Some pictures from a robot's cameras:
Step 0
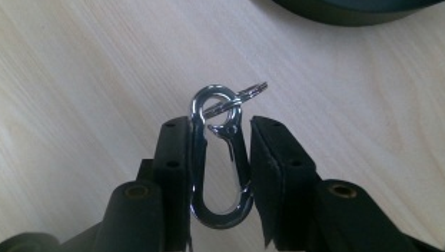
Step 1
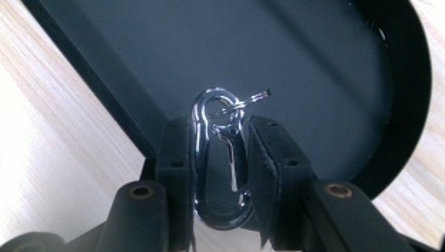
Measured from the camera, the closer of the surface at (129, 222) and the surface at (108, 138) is the surface at (129, 222).
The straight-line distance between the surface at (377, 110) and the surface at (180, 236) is one hundred sixty millimetres.
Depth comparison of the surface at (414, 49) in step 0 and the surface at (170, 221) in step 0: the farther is the surface at (414, 49) in step 0.
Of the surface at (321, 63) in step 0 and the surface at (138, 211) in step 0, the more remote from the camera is the surface at (321, 63) in step 0.
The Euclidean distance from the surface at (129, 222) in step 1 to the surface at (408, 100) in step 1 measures one hundred seventy-five millimetres.
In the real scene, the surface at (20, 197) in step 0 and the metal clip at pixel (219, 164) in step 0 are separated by one hundred eighteen millimetres, point to point.
